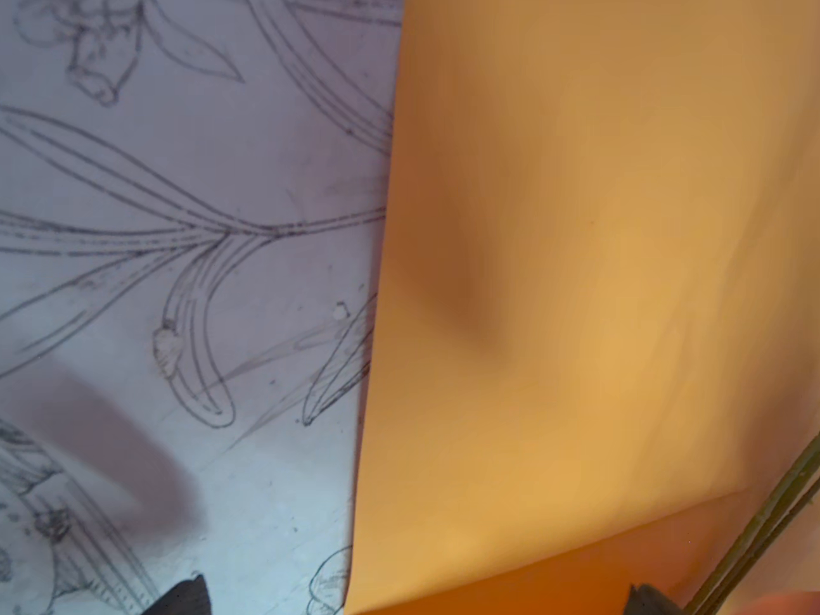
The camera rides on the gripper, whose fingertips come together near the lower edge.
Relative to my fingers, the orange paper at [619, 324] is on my right.
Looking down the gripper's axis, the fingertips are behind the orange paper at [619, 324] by 94 mm.
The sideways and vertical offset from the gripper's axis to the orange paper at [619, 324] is 83 mm right and 26 mm up.
